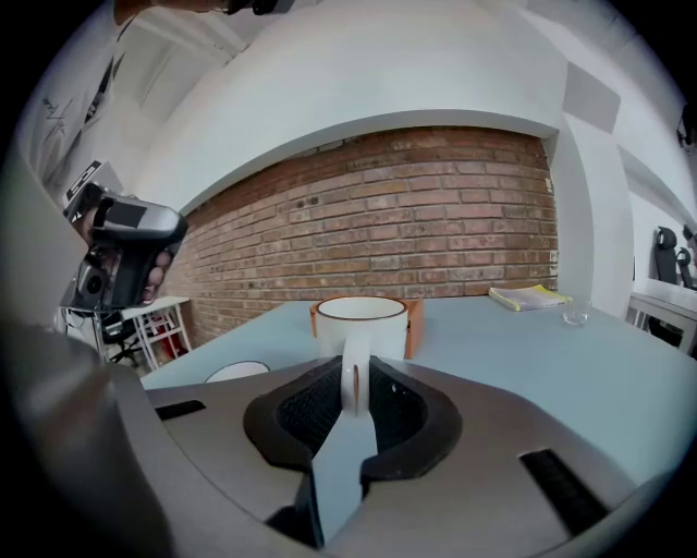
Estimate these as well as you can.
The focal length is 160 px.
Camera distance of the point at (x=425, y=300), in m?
Around 0.579m.
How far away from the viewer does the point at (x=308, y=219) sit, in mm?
Approximately 673mm.
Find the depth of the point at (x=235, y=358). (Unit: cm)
It's 30.3cm away.
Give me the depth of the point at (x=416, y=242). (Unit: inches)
Maybe 22.5in.
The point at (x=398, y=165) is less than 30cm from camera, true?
No
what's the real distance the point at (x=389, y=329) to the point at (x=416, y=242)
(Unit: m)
Close to 0.535m.
